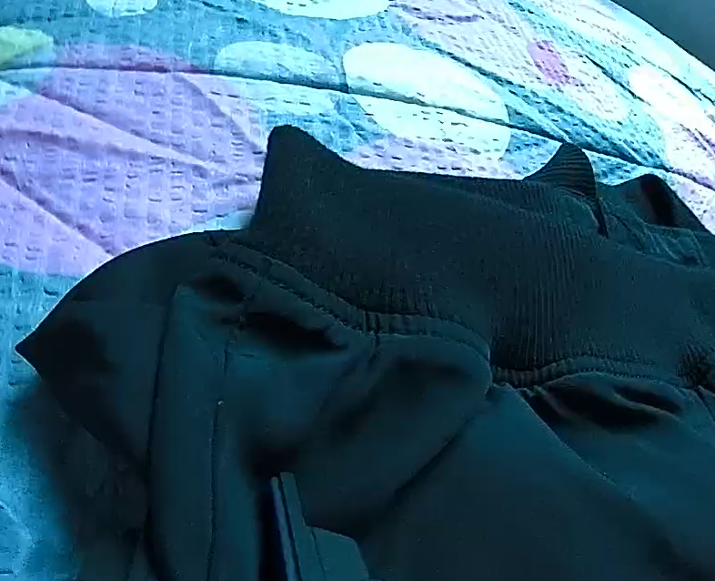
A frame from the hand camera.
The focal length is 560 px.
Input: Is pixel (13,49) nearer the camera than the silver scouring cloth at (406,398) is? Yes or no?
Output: silver scouring cloth not visible
Input: Give the pixel coordinates of a black jacket.
Output: (545,456)
